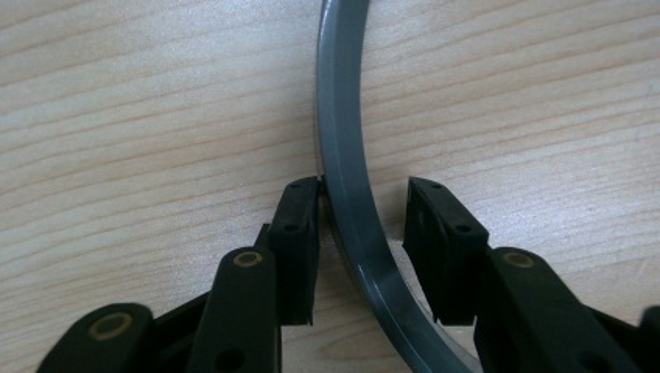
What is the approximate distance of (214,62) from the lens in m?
0.123

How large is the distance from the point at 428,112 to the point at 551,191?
0.183 feet

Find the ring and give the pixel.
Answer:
[343, 156]

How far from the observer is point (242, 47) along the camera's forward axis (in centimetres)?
12.4

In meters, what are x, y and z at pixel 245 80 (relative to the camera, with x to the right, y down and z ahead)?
(-0.031, -0.039, 0.124)

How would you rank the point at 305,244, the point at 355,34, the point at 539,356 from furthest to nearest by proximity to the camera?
the point at 355,34
the point at 305,244
the point at 539,356

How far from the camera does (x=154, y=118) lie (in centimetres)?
12.2

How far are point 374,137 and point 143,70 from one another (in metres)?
0.087

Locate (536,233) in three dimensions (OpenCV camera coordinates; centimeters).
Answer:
(7.8, 1.8, 12.7)

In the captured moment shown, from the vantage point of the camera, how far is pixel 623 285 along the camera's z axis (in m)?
0.131

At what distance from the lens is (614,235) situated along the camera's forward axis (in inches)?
5.09

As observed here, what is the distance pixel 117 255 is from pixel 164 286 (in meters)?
0.020

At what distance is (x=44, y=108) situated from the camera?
119mm

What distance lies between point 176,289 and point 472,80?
134mm

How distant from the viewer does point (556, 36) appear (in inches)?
4.93

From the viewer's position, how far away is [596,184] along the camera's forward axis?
127 mm

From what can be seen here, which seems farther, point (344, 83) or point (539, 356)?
point (344, 83)

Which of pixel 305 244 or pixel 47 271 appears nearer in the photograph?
pixel 305 244
